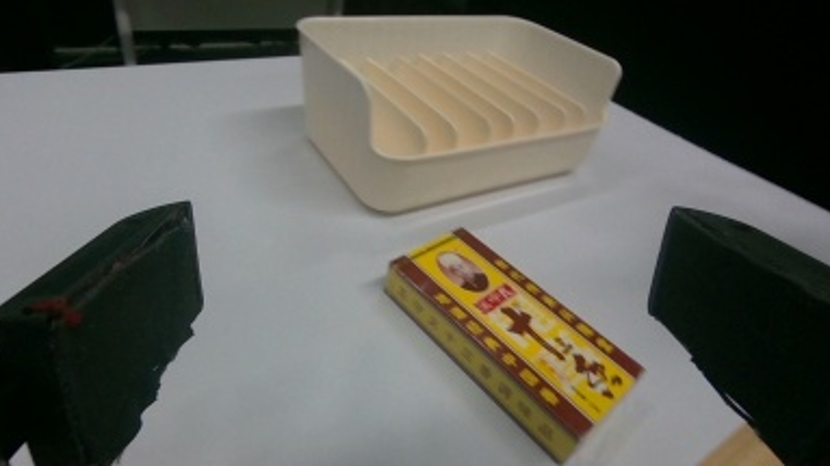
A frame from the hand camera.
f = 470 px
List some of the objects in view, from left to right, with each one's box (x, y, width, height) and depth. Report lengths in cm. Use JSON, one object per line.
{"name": "cream plastic dish rack", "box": [297, 15, 325, 197], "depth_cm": 33.8}
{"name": "yellow medicine box", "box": [386, 228, 258, 234], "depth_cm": 21.2}

